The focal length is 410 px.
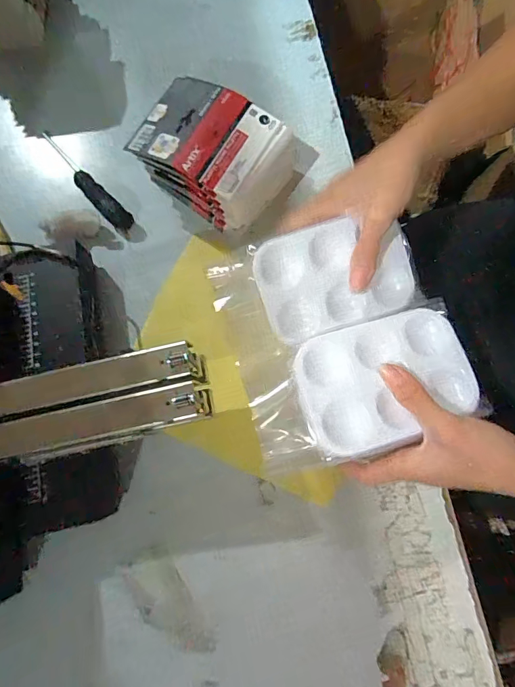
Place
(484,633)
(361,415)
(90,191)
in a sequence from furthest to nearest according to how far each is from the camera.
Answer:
(90,191)
(484,633)
(361,415)

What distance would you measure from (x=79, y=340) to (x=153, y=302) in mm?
83

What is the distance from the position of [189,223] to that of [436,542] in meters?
0.397

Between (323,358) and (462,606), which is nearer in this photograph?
(323,358)

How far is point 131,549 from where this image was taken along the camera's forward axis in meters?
0.388

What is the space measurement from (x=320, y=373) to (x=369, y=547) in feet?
0.605

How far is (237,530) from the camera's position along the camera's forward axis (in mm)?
384

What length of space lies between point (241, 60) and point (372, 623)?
2.053ft

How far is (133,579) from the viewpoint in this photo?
37.8cm

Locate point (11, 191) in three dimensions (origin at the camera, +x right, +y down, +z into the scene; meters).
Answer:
(-0.281, -0.176, 0.470)

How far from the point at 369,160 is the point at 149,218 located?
25.1cm

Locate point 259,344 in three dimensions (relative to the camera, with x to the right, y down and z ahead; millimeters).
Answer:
(3, 0, 428)

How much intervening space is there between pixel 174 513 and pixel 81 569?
0.088 meters

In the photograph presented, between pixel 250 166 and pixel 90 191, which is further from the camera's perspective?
pixel 90 191

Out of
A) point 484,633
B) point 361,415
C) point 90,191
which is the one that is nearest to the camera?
point 361,415

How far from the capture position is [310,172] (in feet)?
1.487

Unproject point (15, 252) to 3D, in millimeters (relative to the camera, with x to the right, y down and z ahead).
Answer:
(-233, -89, 398)

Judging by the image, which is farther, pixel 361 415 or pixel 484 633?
pixel 484 633

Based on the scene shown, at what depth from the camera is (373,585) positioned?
1.199 ft

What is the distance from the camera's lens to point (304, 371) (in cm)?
29.5

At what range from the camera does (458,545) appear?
36.7 centimetres

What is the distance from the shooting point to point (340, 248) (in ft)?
1.042

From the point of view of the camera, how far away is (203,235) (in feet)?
1.480
